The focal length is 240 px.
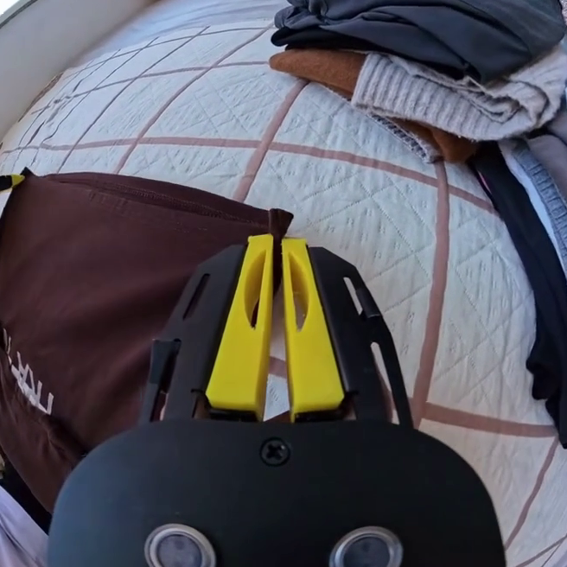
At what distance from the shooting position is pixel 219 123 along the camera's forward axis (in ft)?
0.815

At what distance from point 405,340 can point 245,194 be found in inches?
7.24

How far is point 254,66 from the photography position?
11.12 inches

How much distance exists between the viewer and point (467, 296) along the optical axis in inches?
6.56

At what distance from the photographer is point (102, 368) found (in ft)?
0.585

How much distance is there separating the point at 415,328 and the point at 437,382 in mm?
46

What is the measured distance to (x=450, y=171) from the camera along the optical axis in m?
0.198

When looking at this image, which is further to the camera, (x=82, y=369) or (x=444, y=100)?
(x=82, y=369)

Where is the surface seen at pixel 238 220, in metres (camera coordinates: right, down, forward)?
(-0.038, -0.054, 0.202)

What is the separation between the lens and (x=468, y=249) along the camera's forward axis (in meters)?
0.176

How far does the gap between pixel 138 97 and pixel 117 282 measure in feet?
1.167

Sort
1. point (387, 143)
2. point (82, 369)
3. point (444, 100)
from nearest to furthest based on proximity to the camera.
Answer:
point (444, 100) < point (82, 369) < point (387, 143)

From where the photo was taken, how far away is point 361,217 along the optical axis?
194mm

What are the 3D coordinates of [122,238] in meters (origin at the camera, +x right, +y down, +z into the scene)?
(-0.163, -0.043, 0.210)

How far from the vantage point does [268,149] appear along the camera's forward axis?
226mm

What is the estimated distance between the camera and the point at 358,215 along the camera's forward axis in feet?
0.640

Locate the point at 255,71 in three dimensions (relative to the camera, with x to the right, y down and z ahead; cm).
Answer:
(-4.2, -31.7, 27.8)

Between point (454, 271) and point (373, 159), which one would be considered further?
point (373, 159)

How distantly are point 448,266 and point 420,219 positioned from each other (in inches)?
1.87

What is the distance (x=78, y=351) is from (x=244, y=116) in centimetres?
31.6

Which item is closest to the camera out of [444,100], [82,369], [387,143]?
[444,100]

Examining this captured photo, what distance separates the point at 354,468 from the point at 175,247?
208 millimetres

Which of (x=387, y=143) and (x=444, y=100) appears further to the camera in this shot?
(x=387, y=143)
